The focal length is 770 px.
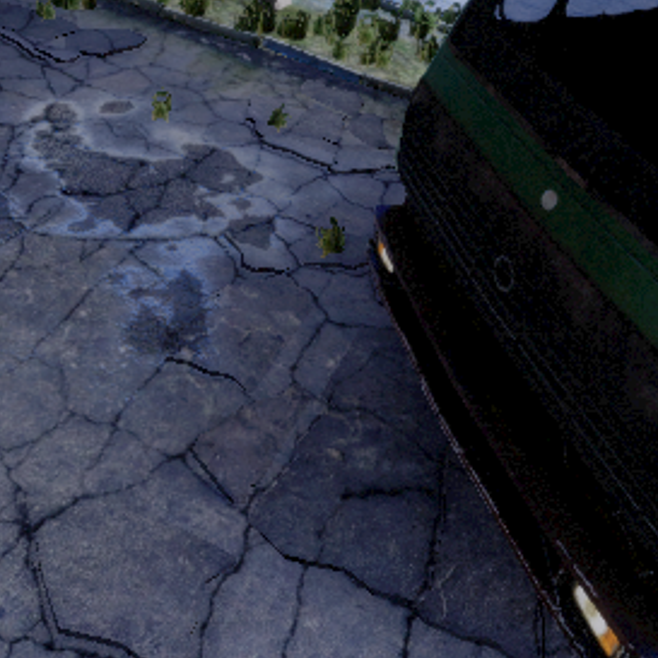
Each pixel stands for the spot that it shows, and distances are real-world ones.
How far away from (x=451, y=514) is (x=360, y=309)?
6.11 ft

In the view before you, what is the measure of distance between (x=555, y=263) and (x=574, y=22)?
200cm

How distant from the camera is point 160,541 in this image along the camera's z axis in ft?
14.6

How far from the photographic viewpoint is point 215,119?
809 cm

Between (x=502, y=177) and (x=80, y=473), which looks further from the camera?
(x=80, y=473)

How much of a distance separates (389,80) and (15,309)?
6.05m

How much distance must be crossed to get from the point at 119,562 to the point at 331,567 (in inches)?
44.5

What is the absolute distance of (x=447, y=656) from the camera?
4.34 m

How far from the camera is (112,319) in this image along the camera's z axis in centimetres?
561

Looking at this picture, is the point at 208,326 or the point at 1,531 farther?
the point at 208,326

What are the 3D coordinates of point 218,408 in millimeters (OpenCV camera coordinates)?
(-731, 475, 5211)

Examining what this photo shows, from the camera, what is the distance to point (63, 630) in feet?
13.0

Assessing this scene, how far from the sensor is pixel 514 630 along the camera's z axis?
4472 millimetres

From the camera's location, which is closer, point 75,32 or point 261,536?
point 261,536

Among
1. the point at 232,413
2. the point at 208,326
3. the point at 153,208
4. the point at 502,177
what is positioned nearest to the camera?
the point at 502,177

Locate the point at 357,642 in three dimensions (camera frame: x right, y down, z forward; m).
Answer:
(0.14, 1.54, 4.30)

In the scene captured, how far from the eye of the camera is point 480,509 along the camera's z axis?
4994mm

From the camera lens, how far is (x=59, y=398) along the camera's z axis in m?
5.02

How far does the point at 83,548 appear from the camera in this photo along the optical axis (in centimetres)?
430

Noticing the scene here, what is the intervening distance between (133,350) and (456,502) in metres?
2.35

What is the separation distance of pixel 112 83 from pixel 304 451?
17.2 feet

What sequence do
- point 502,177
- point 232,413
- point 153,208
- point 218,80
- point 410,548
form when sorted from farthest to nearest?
point 218,80, point 153,208, point 232,413, point 410,548, point 502,177

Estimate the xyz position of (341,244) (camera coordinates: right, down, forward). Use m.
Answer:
(0.10, -0.75, 6.54)
